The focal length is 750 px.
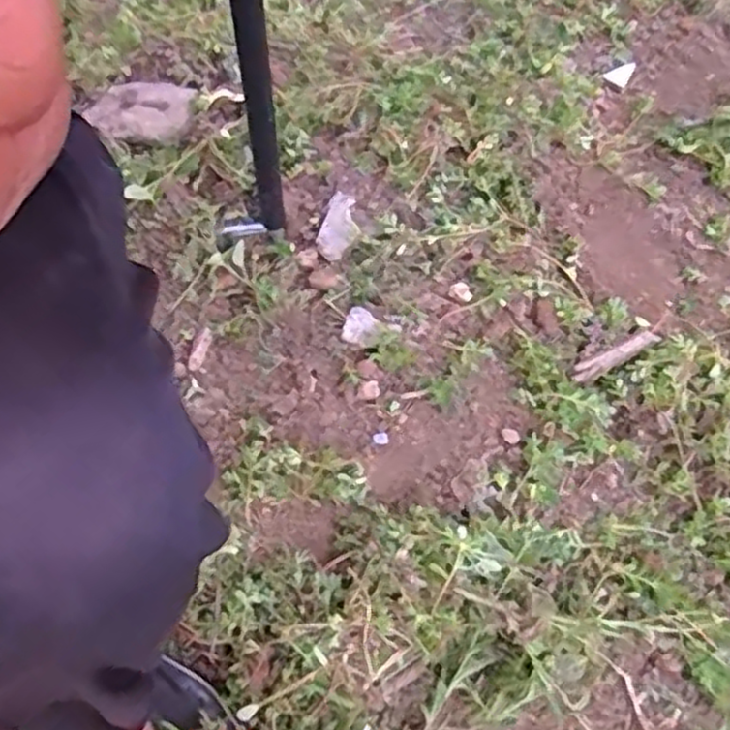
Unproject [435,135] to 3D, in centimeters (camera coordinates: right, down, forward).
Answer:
(7.9, -25.9, 84.1)

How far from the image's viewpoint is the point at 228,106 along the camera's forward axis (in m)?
0.848

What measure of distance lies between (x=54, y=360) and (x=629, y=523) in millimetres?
575

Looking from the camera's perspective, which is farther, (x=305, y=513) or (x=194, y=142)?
(x=194, y=142)

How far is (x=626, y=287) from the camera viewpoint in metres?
0.809

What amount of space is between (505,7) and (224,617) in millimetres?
833

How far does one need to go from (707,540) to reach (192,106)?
2.303 feet

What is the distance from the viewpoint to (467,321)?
0.754 metres

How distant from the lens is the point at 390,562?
23.70 inches

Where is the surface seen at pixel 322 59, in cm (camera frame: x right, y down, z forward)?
(-5.2, -38.0, 92.8)

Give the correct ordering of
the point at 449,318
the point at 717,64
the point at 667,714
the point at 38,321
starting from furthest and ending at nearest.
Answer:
the point at 717,64
the point at 449,318
the point at 667,714
the point at 38,321

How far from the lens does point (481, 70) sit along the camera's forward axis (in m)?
0.929

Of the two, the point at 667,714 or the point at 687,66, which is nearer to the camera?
the point at 667,714

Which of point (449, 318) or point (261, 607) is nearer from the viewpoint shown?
point (261, 607)

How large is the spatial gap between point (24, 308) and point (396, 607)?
437mm

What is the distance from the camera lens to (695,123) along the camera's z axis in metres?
0.883

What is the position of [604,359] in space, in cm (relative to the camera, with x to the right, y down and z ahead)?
(23.8, -0.5, 74.1)

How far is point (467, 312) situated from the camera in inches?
29.65

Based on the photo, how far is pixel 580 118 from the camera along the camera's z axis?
870mm

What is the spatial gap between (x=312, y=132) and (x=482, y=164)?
0.202 metres

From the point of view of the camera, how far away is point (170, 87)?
865 mm

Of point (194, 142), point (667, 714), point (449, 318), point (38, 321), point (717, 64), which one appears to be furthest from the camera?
point (717, 64)

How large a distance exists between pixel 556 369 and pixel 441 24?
0.519 m
